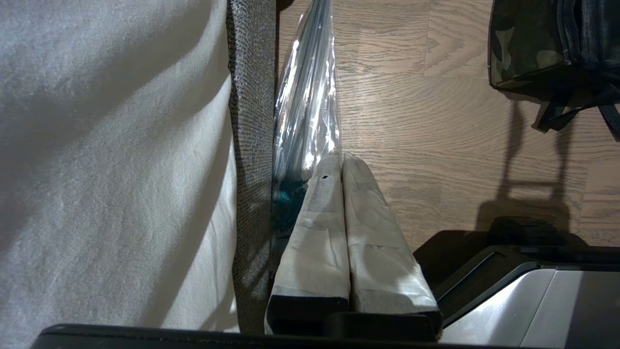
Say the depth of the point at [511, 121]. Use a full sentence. The point at [511, 121] lies at roughly 55.7 cm from the camera.
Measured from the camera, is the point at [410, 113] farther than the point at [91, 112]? yes
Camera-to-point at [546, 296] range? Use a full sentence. The picture puts the point at [546, 296] at a depth of 31.7 cm.
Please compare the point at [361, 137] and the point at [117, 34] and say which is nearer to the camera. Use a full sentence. In the depth comparison of the point at [361, 137] and the point at [117, 34], the closer one is the point at [117, 34].
